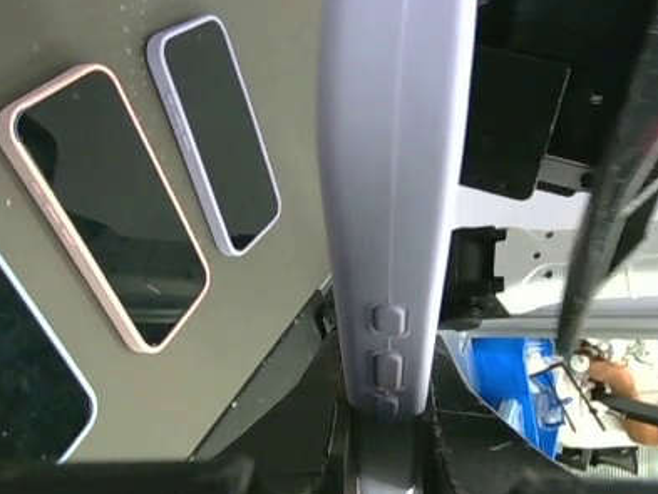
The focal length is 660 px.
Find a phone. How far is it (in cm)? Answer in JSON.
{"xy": [71, 138], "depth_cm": 32.1}
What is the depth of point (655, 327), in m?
0.881
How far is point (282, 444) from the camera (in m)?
0.084
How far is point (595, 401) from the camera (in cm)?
115.8
